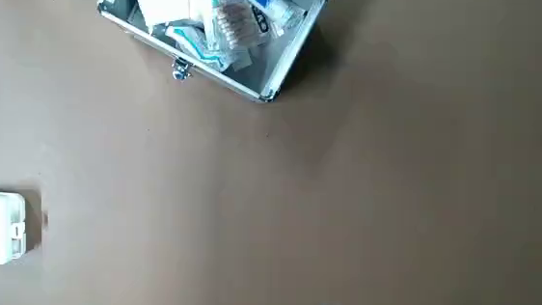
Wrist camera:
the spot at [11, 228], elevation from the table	3cm
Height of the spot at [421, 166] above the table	0cm
